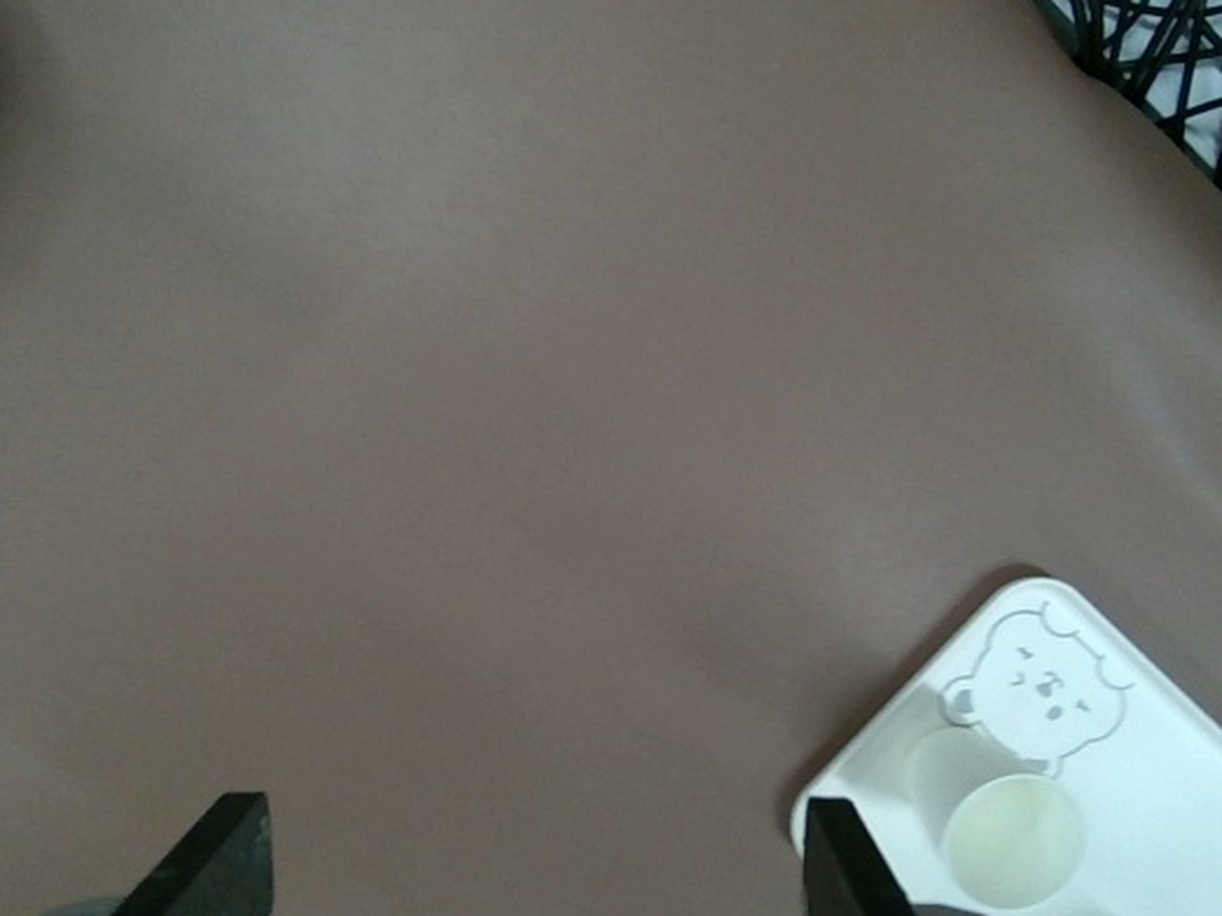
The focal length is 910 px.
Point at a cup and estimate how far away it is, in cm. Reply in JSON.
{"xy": [1003, 826], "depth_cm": 46.1}
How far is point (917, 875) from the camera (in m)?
0.54
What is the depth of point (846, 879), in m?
0.12
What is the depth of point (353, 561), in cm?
50.5
